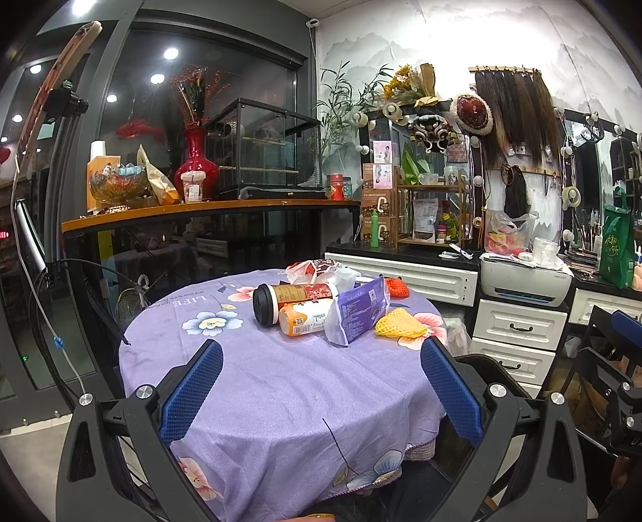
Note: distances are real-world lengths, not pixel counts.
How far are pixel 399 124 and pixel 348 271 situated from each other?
3.828ft

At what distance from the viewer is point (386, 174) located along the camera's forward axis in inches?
50.83

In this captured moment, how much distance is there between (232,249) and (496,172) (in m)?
1.98

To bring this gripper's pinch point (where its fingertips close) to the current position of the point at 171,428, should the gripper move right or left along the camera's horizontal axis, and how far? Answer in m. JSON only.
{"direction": "left", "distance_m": 0.051}

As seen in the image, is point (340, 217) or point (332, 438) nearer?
point (332, 438)

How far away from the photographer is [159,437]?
4.6cm

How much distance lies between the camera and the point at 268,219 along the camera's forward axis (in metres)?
2.00

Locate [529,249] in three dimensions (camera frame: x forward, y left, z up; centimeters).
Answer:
(76.8, -88.8, 8.3)

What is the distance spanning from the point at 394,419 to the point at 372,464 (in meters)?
0.08

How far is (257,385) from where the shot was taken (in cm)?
31.1

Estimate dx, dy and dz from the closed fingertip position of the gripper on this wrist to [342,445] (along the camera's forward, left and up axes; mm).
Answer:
(105, -25, -172)

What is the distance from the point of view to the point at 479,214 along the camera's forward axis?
3.488 feet

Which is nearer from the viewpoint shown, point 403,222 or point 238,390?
point 238,390

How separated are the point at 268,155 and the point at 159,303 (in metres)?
0.98

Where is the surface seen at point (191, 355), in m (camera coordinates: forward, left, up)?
(0.369, 0.228, -0.151)

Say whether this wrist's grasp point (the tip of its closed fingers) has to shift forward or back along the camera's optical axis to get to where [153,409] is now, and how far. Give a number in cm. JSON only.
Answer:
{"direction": "back", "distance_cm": 7.1}

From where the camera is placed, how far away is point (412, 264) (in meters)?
1.03

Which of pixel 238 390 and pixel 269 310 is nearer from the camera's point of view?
pixel 238 390

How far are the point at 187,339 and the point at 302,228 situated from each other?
4.998ft

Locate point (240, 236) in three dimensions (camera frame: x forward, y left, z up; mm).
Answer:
(2006, 685, 279)

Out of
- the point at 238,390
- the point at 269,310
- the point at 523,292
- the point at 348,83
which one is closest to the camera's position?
the point at 238,390

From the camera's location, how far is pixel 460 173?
94.7 cm

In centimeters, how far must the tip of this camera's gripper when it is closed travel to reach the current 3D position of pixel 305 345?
31.2

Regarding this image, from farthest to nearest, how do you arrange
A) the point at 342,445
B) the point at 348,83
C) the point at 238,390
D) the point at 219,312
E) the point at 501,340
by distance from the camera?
the point at 348,83
the point at 501,340
the point at 219,312
the point at 238,390
the point at 342,445

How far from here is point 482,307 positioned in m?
0.85

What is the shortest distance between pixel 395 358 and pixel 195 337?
14.95 inches

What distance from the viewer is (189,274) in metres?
1.84
